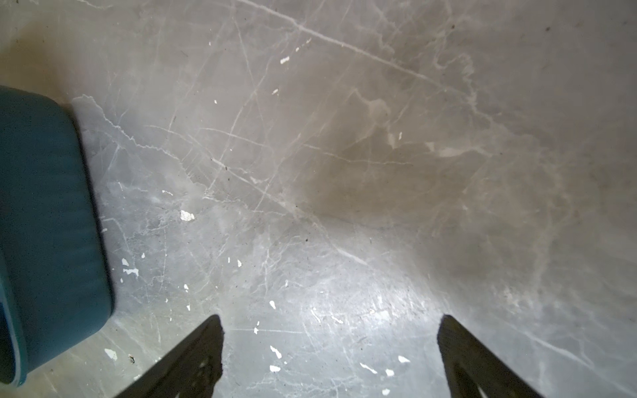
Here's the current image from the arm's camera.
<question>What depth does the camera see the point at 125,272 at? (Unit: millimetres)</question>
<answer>220 millimetres</answer>
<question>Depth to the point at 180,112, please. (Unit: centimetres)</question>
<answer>17.1 centimetres</answer>
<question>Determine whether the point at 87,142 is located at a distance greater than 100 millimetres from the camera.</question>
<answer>yes</answer>
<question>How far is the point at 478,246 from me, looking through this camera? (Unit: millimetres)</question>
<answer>113 millimetres</answer>
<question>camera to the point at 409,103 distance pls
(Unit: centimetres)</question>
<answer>11.6 centimetres</answer>
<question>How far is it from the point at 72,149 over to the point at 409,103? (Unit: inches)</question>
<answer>11.8 inches</answer>
